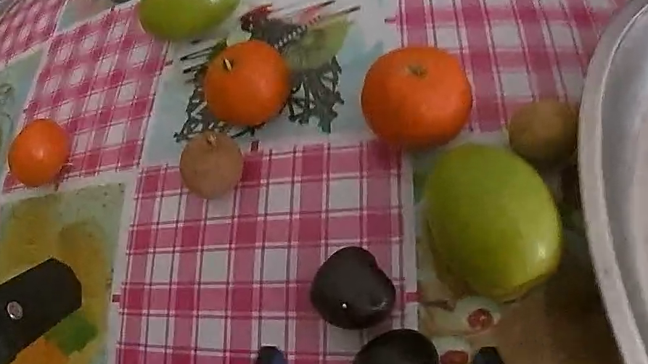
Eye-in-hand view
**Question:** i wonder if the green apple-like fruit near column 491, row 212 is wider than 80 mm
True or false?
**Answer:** false

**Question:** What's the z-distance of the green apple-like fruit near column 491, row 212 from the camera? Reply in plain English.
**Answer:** The scene depth at the green apple-like fruit near column 491, row 212 is 122 mm.

